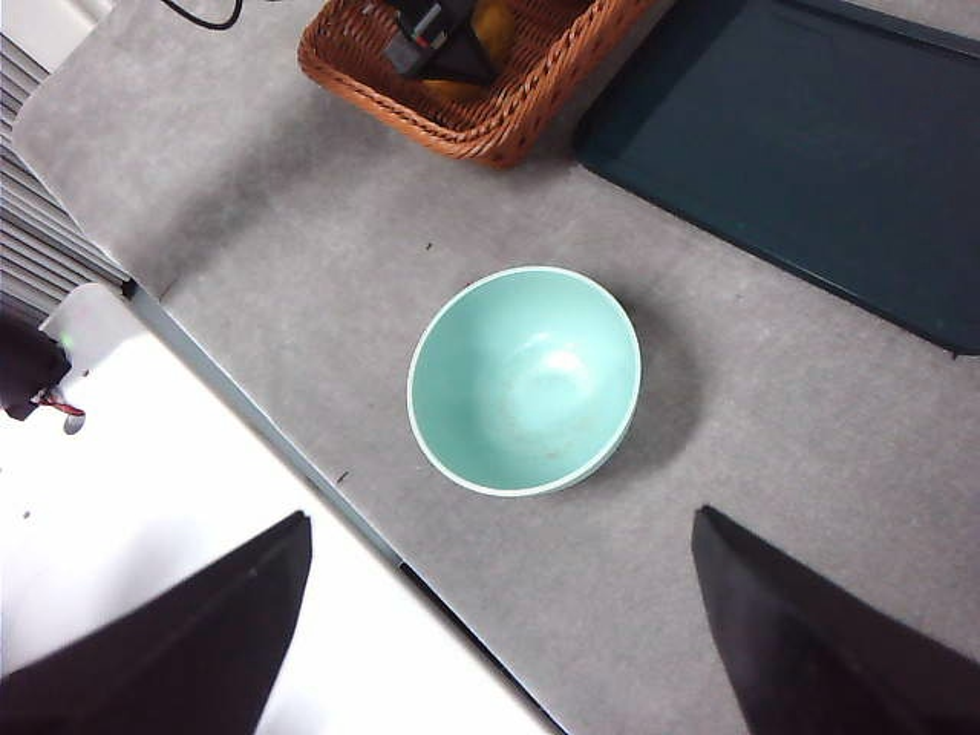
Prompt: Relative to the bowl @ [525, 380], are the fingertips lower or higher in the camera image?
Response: In the camera image, the fingertips appear lower than the bowl @ [525, 380].

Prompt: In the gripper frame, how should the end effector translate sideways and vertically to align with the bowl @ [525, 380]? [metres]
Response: To line the gripper up with the bowl @ [525, 380] in its own frame, it should move 0.013 metres to the right and 0.078 metres down.

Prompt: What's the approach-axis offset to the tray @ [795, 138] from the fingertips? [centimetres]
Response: I'd say 30.7 centimetres.

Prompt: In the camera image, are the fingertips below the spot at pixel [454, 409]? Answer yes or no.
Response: Yes.

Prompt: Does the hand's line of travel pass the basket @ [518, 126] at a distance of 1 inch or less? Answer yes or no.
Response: No

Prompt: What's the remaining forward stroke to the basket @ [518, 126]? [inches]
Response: I'd say 12.2 inches.

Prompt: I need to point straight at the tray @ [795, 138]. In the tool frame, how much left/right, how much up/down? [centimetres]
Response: Move the gripper 16.5 centimetres to the right and 5.0 centimetres up.

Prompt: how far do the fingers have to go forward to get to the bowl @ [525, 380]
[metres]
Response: Looks like 0.258 metres.

